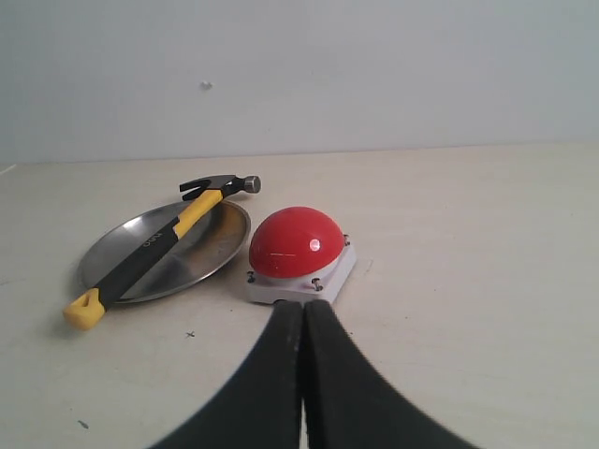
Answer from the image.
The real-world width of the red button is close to 8.9 cm.
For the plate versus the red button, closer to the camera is the red button.
